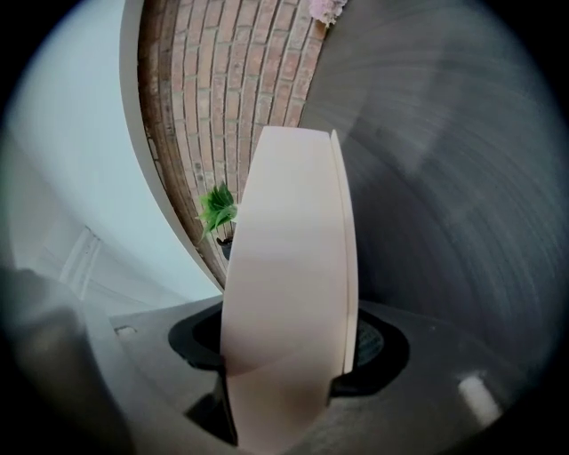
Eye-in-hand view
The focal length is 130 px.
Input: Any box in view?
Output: yes
